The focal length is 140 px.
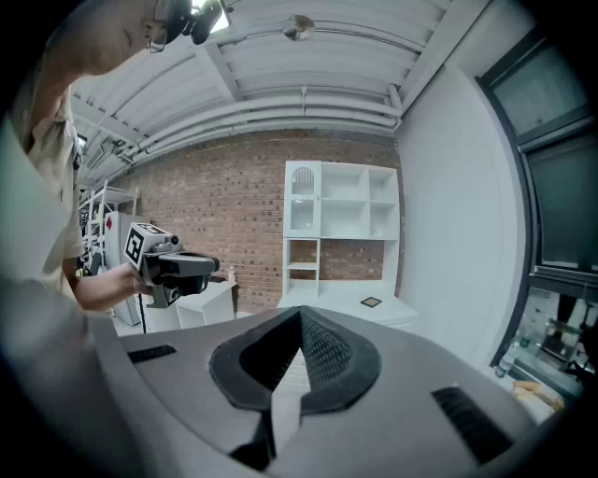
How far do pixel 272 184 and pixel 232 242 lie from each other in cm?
81.0

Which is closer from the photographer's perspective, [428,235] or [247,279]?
[428,235]

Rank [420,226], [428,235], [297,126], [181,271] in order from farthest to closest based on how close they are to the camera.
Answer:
[297,126] → [420,226] → [428,235] → [181,271]

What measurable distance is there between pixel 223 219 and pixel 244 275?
0.705m

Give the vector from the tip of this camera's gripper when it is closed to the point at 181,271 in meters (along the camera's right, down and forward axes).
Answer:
(-0.192, 0.004, 0.087)

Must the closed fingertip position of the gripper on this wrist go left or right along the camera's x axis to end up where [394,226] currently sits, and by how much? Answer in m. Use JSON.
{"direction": "right", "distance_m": 0.872}

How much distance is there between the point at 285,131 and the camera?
1497mm

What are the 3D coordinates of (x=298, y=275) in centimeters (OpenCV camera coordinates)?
(-1.7, 41.4, 148.7)

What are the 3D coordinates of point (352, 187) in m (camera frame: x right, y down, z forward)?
(0.549, -0.527, 1.378)

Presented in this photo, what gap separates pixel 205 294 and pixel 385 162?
7.910 ft

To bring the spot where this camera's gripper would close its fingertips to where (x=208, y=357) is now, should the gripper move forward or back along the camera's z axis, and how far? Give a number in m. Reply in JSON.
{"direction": "back", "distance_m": 0.066}

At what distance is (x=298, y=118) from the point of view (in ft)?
4.330

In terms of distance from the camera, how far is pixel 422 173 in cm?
107.9

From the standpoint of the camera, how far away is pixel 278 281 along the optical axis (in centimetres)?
152.5

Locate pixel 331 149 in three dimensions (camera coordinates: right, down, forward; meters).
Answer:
(0.363, -1.026, 1.474)

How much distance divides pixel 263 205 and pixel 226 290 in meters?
0.988

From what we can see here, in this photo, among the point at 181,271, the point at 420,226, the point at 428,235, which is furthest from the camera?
the point at 420,226

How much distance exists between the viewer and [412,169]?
1.236m

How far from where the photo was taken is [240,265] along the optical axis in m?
1.546

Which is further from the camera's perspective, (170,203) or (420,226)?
(170,203)

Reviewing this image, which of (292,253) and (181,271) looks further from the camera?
(292,253)

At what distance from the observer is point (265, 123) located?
4.404 feet

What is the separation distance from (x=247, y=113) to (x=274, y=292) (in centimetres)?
205.6

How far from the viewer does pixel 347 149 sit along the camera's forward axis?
1.465 meters

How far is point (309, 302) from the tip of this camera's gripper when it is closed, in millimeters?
1084

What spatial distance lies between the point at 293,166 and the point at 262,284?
1274mm

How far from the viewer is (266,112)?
1.205 metres
